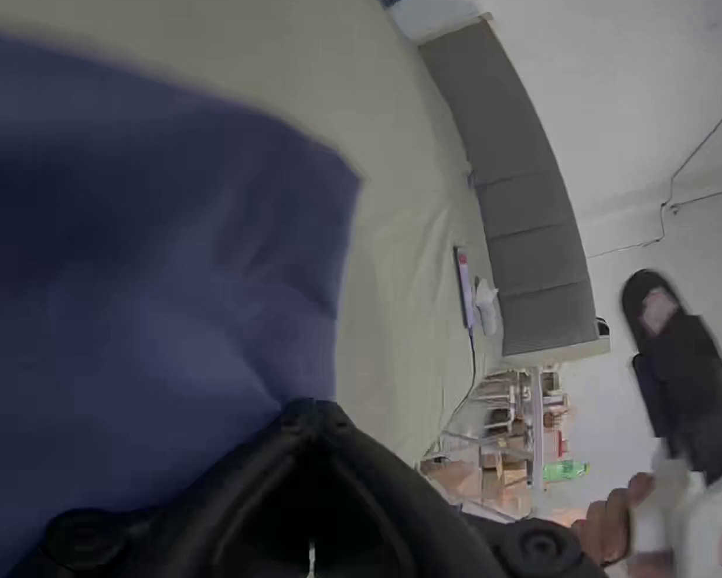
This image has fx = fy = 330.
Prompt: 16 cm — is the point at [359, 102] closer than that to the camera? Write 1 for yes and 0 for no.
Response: 0

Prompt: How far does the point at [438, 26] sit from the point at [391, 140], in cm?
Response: 103.2 cm

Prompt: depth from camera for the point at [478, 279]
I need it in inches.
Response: 30.5 in

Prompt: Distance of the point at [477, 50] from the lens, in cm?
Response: 91.1 cm

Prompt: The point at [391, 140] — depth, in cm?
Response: 41.1 cm

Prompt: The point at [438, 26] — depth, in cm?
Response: 99.5 cm

